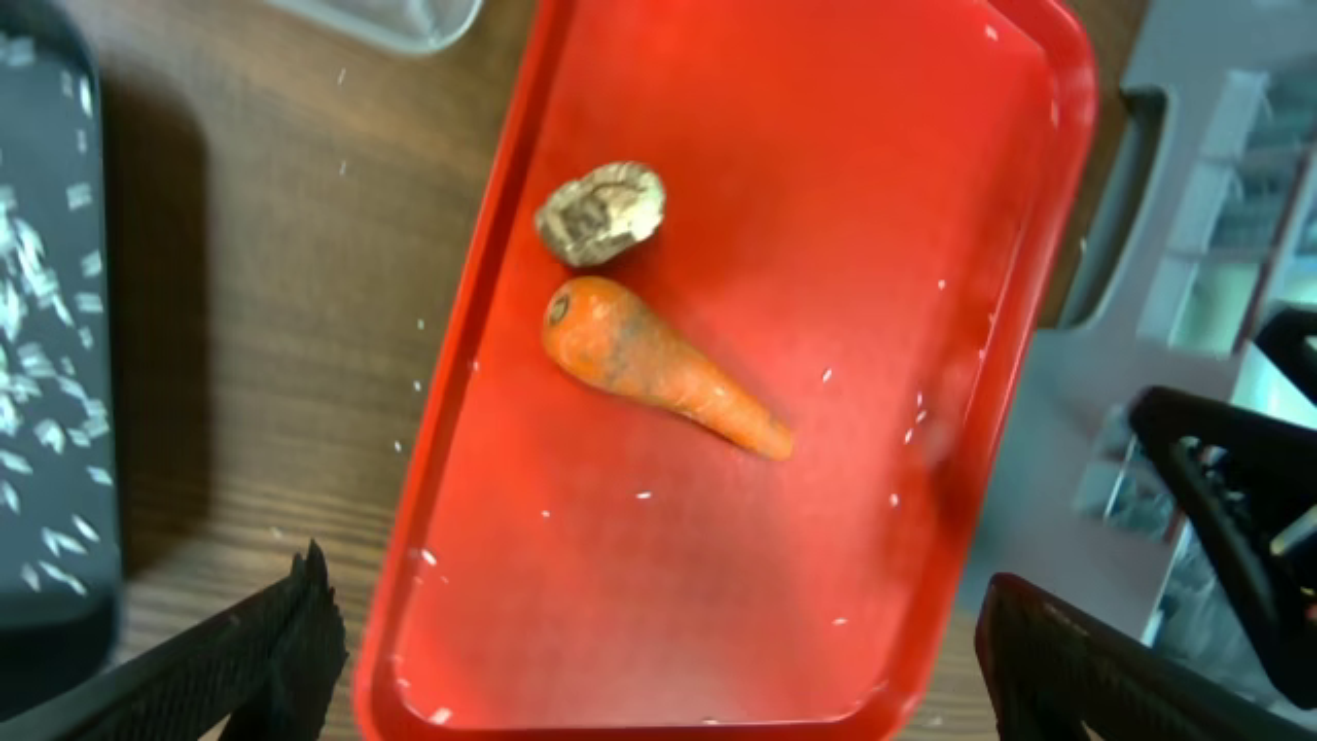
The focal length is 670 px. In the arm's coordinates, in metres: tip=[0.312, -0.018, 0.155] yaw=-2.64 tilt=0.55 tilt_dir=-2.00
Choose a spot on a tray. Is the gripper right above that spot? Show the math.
Tray: pixel (861, 132)
Going straight down, the gripper lands at: (455, 405)
Error right in the picture ~ 0.185 m
Error up in the picture ~ 0.114 m
Picture right, in the arm's axes = (cos(yaw), sin(yaw)) = (cos(-2.64), sin(-2.64)) = (-0.877, -0.481)
Picture up, in the arm's axes = (-sin(yaw), cos(yaw)) = (0.481, -0.877)
Move = error right * picture right + error up * picture up = 0.185 * (-0.877, -0.481) + 0.114 * (0.481, -0.877) = (-0.107, -0.189) m
New position = tip + move = (0.312, -0.018) + (-0.107, -0.189) = (0.205, -0.207) m
Length of the move = sqrt((-0.107)**2 + (-0.189)**2) = 0.217 m
Lined up (within 0.02 m)? 0.217 >= 0.02, so no
